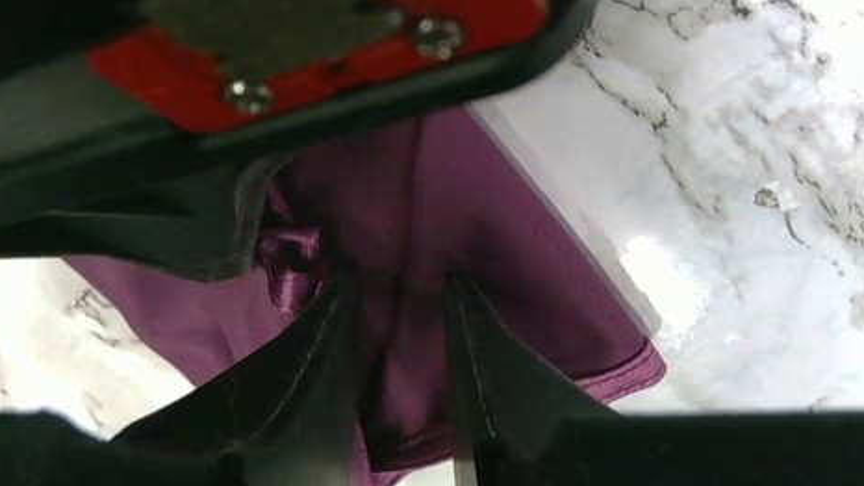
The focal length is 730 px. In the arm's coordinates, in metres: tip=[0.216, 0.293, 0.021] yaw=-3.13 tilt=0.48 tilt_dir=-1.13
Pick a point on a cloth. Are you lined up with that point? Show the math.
Cloth: at (412, 201)
Going straight down, the gripper lands at: (404, 286)
Error right in the picture ≈ 0.002 m
Error up in the picture ≈ 0.020 m
Picture right, in the arm's axes = (cos(yaw), sin(yaw)) = (cos(-3.13), sin(-3.13)) = (-1.000, -0.012)
Picture up, in the arm's axes = (-sin(yaw), cos(yaw)) = (0.012, -1.000)
Move = error right * picture right + error up * picture up = 0.002 * (-1.000, -0.012) + 0.020 * (0.012, -1.000) = (-0.002, -0.020) m
Goal = tip + move = (0.216, 0.293) + (-0.002, -0.020) = (0.214, 0.273) m
Distance to move = sqrt((-0.002)^2 + (-0.020)^2) = 0.02010 m
Lined up (within 0.02 m)? 0.02010 >= 0.02, so no
